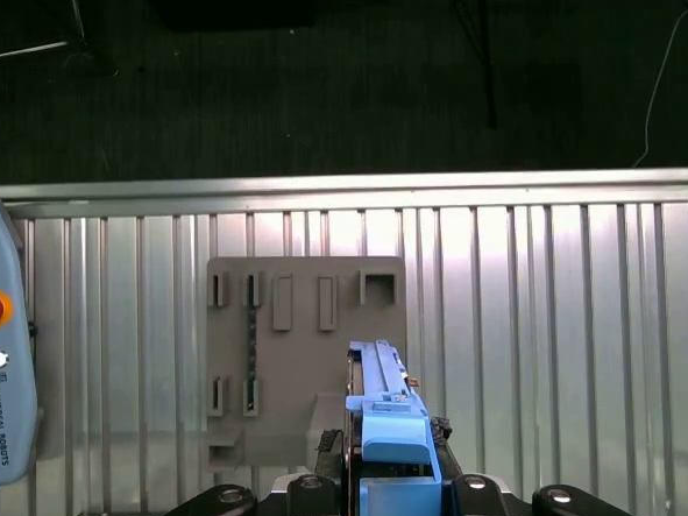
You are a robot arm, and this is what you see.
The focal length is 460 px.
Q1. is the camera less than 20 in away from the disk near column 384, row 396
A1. Yes.

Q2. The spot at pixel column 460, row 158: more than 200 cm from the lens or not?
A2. No.

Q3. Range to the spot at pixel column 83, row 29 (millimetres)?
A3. 1233 mm.

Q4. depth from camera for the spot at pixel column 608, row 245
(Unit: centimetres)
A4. 48.4 cm.

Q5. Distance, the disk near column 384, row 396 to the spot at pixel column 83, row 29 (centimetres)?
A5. 144.1 cm.

